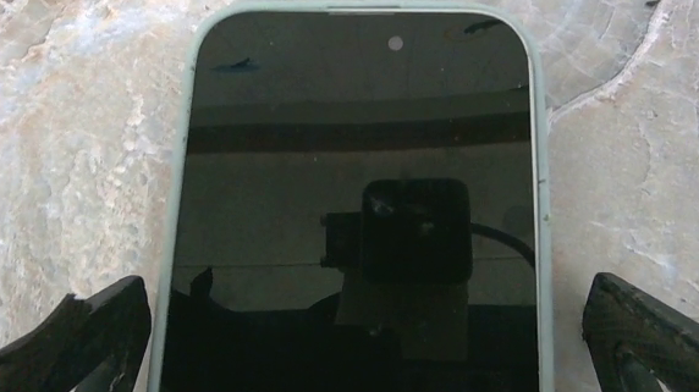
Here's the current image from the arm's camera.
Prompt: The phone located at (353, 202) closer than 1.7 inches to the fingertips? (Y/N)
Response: Y

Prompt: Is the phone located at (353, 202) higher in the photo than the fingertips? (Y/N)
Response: Y

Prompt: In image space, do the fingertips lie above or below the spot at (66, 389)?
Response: above

